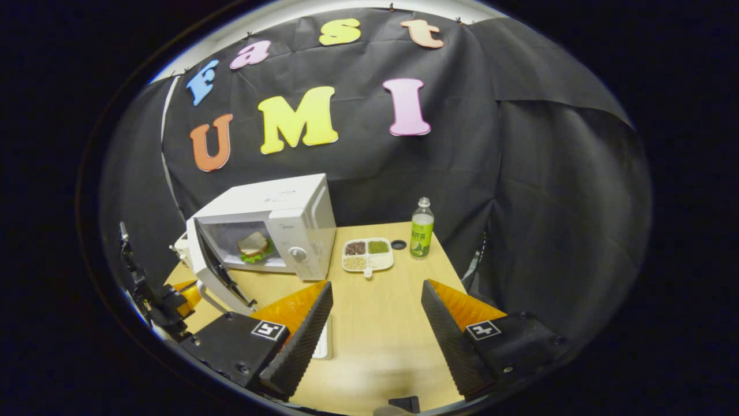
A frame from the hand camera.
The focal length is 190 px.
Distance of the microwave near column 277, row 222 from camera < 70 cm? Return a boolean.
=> true
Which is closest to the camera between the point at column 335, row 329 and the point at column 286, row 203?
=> point at column 335, row 329
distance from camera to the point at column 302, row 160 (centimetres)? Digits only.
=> 73.7
